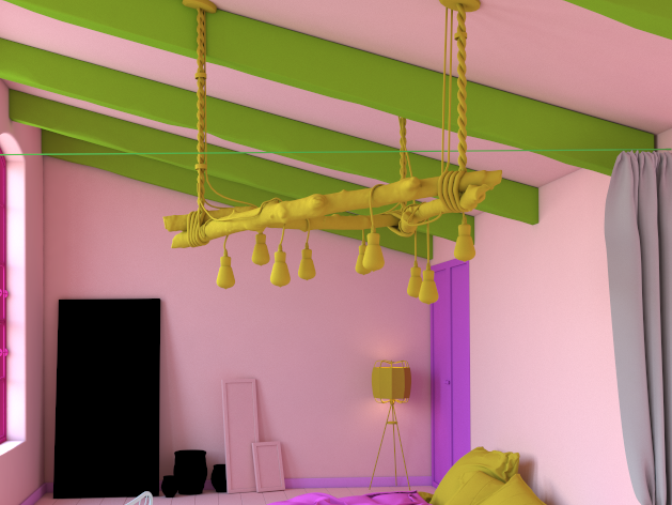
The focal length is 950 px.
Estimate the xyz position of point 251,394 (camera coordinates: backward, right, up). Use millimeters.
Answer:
(-10796, -971, -1629)

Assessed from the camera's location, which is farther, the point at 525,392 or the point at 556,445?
the point at 525,392

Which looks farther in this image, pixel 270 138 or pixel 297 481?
pixel 297 481

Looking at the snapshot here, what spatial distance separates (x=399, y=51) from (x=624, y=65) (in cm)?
122

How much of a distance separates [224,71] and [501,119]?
6.75 ft

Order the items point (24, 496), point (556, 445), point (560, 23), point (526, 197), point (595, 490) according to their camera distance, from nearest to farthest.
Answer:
point (560, 23) → point (595, 490) → point (556, 445) → point (526, 197) → point (24, 496)

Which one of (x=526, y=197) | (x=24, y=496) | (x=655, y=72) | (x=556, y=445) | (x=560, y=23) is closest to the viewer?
(x=560, y=23)

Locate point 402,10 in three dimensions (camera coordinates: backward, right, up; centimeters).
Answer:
(-478, 32, 118)

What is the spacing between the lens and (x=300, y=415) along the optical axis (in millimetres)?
10915

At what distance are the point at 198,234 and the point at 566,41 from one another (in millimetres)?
2125

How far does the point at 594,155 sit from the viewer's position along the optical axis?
5.61 m

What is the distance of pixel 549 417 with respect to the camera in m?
7.30

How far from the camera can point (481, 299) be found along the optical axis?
917 cm

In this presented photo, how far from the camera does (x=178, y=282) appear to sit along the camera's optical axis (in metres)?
10.9

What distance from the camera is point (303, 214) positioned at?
456 cm

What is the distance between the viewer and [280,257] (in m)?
4.72

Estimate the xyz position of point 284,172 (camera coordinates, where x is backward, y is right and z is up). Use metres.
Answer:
(-9.24, -0.50, 0.77)

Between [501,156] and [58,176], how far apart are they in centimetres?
578

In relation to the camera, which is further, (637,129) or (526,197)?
(526,197)

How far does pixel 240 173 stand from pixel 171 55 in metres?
2.73

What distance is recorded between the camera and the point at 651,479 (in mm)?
5284

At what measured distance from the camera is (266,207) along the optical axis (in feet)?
15.5

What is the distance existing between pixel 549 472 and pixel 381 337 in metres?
4.06
